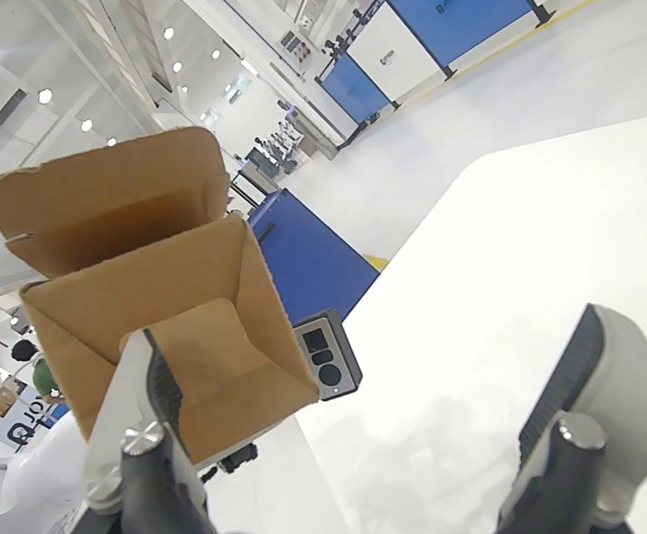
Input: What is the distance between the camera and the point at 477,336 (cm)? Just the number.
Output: 43.8
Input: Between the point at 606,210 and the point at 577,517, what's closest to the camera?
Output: point at 577,517
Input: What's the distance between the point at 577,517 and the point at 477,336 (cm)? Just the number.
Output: 40.9
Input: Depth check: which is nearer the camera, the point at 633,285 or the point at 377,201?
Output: point at 633,285
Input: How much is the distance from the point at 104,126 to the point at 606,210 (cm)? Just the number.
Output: 765.6
